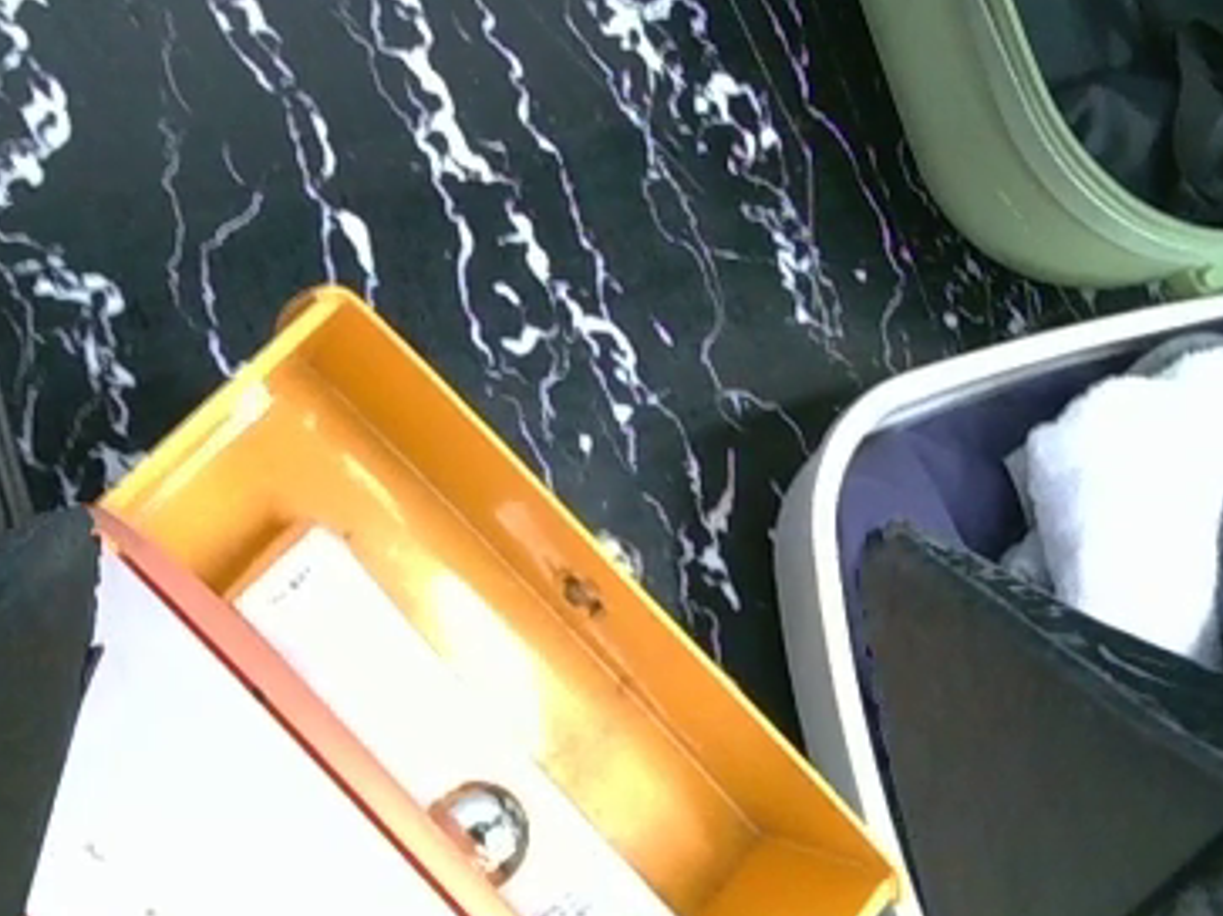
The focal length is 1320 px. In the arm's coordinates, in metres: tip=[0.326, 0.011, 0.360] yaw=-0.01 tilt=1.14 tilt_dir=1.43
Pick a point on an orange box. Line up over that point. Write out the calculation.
Orange box: at (523, 705)
Where the gripper would land: (214, 666)
Offset right in the picture ≈ 0.085 m
Offset up in the picture ≈ -0.013 m
Picture right, in the arm's axes = (cos(yaw), sin(yaw)) = (cos(-0.01), sin(-0.01)) = (1.000, -0.010)
Picture up, in the arm's axes = (-sin(yaw), cos(yaw)) = (0.010, 1.000)
Move = offset right × picture right + offset up × picture up = 0.085 × (1.000, -0.010) + (-0.013) × (0.010, 1.000) = (0.085, -0.014) m
Target = tip + move = (0.326, 0.011) + (0.085, -0.014) = (0.411, -0.003) m
Distance to move = √(0.085² + (-0.014)²) = 0.086 m
Lined up before the move (within 0.02 m)? 0.086 ≥ 0.02, so no
